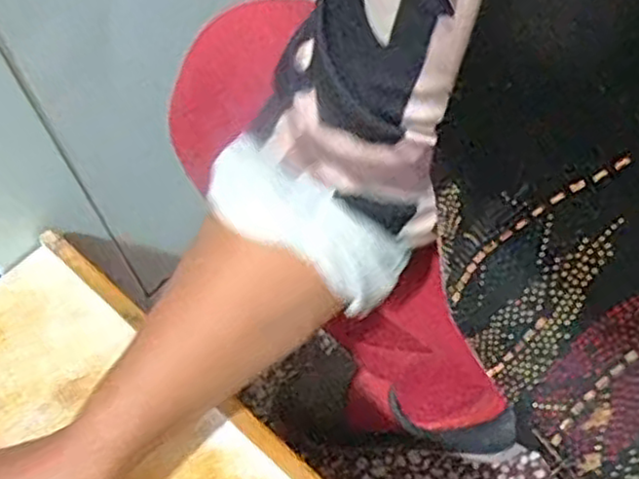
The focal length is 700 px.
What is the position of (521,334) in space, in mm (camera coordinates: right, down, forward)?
(73, 35, 249)

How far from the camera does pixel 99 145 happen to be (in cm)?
65.8

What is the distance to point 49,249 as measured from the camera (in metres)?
0.57

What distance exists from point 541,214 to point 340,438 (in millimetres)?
506

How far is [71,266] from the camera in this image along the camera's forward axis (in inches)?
21.85

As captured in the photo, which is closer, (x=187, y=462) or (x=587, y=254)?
(x=587, y=254)

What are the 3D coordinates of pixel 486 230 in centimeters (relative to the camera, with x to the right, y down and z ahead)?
(5.9, -0.2, 24.7)

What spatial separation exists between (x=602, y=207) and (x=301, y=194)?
0.15 metres

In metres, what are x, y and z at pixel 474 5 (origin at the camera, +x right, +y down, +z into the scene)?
(0.046, -0.068, 0.215)

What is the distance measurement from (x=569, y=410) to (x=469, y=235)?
72mm

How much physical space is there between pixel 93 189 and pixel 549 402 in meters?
0.52

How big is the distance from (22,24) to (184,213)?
250 millimetres

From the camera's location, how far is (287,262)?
36.1 cm

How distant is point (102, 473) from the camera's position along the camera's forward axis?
1.189 ft

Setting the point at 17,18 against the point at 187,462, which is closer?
the point at 187,462

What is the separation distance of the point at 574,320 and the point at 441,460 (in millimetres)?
481

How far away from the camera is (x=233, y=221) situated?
0.35m

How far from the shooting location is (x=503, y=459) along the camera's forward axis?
0.66 metres

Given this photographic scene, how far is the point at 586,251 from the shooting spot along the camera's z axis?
225 mm

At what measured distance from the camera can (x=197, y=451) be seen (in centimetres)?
45.5

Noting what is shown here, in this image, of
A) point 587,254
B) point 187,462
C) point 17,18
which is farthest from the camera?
point 17,18

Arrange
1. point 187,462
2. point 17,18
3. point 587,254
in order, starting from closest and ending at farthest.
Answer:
point 587,254, point 187,462, point 17,18
